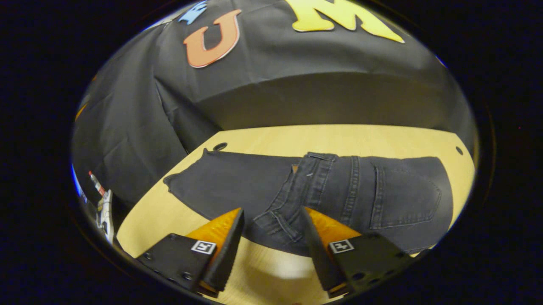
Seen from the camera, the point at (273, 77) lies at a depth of 0.340 meters.
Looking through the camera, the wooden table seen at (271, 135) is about 0.438 meters away.
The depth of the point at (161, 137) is 0.620 meters.
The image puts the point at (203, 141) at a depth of 0.643 meters.
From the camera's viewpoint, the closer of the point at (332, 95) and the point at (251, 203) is the point at (251, 203).
